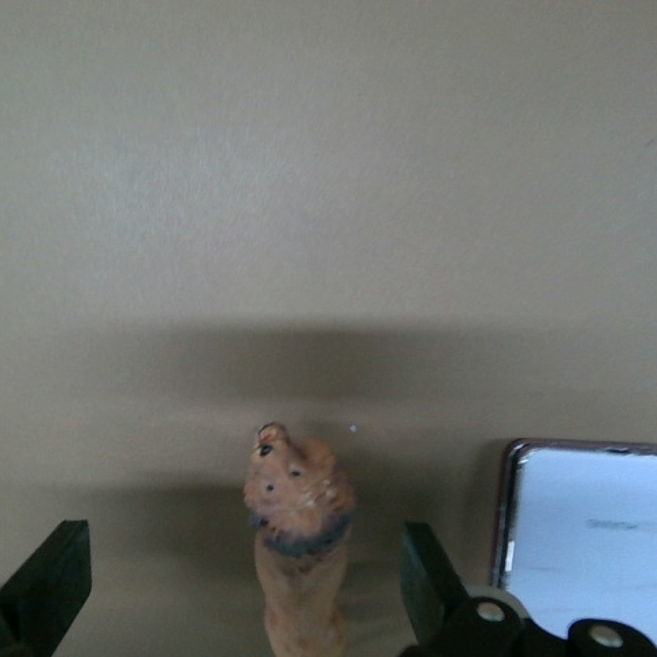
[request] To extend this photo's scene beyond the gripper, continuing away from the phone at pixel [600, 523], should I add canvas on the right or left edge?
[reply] left
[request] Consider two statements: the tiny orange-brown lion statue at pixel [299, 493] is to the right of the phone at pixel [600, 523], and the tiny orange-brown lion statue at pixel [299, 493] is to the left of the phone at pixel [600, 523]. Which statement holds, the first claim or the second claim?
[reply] the second claim
